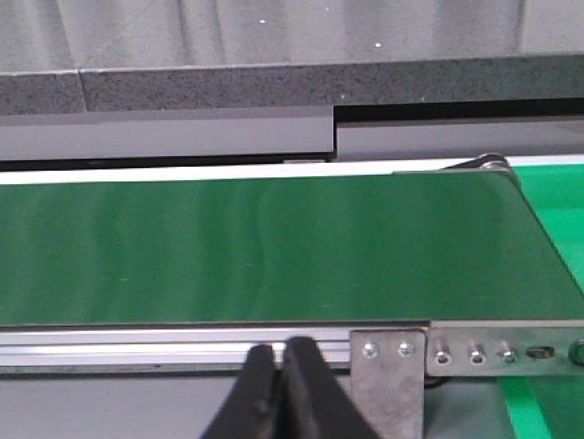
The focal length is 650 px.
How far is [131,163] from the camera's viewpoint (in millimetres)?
621

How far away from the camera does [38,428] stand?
13.36 inches

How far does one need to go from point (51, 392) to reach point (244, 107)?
1.006 ft

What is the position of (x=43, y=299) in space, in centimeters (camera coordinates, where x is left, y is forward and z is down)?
(12.1, 31.8, 3.9)

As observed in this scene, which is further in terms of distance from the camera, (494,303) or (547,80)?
(547,80)

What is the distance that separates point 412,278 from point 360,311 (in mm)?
37

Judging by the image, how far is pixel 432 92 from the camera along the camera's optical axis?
0.570m

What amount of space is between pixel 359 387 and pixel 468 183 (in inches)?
6.37

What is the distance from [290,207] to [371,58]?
0.234 m

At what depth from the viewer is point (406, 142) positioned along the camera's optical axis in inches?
24.10

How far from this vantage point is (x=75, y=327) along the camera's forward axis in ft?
0.983

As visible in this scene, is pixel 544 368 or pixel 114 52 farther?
pixel 114 52

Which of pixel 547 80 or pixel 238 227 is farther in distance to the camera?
pixel 547 80

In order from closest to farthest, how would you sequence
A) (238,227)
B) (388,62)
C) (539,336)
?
1. (539,336)
2. (238,227)
3. (388,62)

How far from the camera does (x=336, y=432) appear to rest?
0.083 metres

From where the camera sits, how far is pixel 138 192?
0.413 m

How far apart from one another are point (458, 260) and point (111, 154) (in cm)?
38.8

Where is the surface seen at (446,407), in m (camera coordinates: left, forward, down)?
(-0.080, 0.345, 0.097)

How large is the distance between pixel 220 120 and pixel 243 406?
0.524 meters

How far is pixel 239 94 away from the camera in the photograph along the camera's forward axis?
574 mm

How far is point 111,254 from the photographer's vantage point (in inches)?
13.87

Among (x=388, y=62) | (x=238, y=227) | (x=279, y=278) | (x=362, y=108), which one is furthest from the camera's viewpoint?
(x=362, y=108)

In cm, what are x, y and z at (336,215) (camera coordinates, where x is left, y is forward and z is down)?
(-2.6, 37.9, -0.2)
